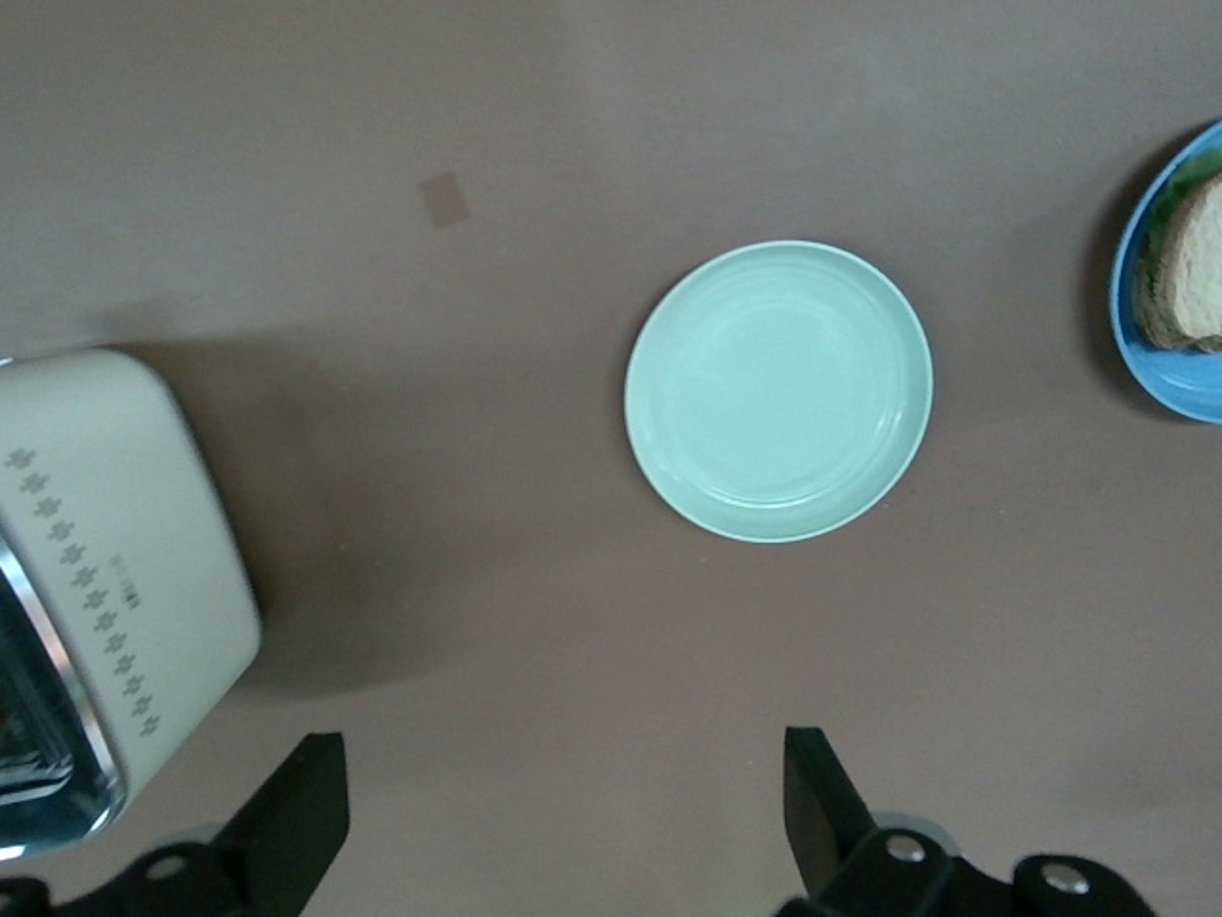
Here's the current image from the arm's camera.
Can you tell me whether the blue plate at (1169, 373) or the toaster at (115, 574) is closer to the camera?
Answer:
The toaster.
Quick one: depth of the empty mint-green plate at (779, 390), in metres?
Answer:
0.497 m.
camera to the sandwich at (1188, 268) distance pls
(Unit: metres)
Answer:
0.426 m.
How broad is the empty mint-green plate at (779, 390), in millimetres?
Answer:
203 mm.
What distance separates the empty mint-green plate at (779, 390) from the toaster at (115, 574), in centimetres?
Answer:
40.9 cm.
